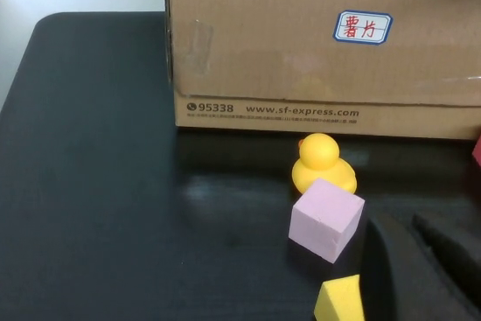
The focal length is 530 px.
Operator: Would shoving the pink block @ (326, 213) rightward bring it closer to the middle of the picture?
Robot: no
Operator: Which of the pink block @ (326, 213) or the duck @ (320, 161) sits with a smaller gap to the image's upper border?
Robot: the duck
